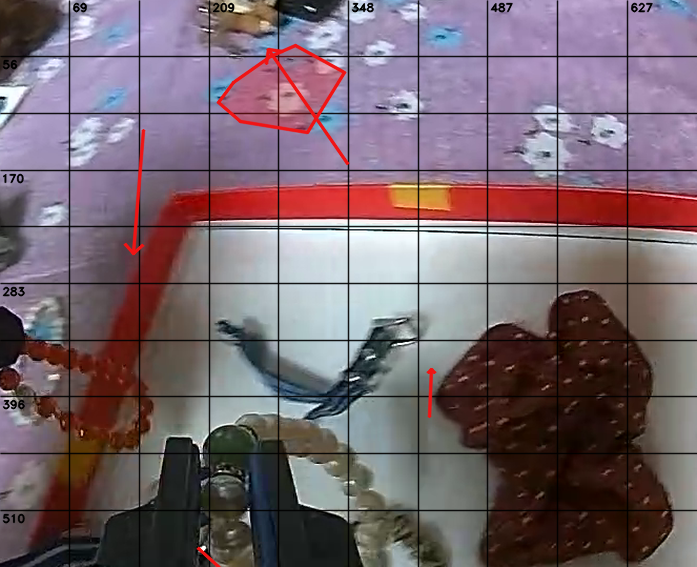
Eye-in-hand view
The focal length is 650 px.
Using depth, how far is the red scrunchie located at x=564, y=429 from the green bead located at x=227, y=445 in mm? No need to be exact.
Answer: ~118 millimetres
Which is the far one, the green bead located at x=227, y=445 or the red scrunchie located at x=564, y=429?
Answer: The red scrunchie
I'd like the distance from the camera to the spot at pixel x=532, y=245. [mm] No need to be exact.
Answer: ~261 millimetres
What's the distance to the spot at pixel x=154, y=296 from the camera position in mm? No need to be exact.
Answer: ~304 millimetres
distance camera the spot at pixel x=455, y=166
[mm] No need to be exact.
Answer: ~310 millimetres
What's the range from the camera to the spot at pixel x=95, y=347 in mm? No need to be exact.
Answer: ~317 millimetres
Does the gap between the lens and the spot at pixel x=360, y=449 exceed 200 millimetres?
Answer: Yes
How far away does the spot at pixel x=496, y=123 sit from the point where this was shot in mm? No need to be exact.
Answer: ~314 millimetres
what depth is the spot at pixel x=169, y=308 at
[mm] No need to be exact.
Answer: ~303 millimetres
